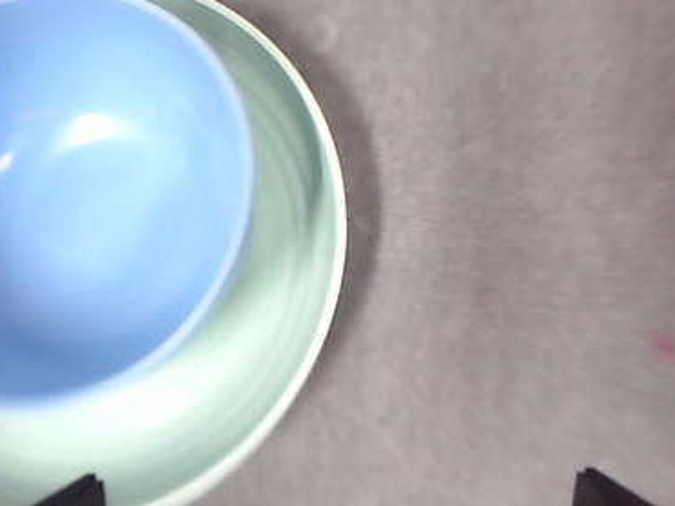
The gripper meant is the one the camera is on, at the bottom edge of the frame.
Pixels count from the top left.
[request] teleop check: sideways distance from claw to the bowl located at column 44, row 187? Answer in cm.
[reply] About 11.3 centimeters left.
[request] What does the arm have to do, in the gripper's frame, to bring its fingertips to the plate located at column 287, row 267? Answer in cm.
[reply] It's 1.9 centimeters left, 2.1 centimeters down and 17.1 centimeters forward.
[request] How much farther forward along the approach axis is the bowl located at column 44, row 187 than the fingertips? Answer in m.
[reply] 0.203 meters from the fingertips.
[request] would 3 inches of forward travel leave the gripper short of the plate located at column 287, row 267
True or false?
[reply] True
